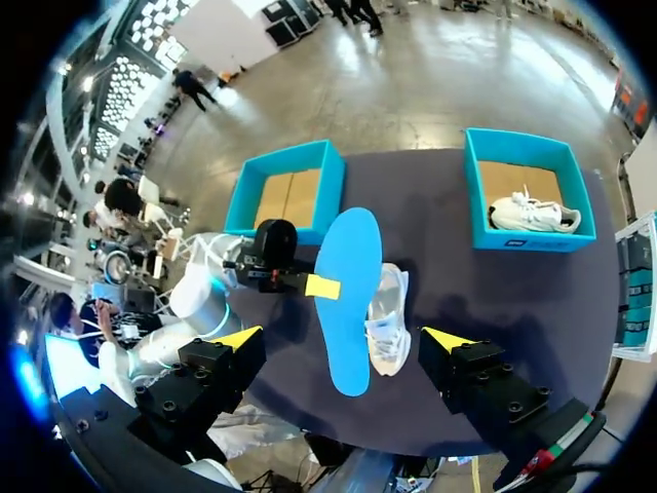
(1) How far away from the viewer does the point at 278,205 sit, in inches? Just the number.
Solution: 30.7
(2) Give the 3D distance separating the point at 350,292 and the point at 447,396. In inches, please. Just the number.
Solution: 7.4
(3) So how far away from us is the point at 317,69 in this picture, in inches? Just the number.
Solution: 92.7
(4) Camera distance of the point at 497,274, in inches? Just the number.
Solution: 18.4
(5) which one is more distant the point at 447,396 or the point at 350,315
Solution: point at 350,315
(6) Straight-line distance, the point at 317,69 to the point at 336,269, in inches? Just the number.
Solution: 136.8
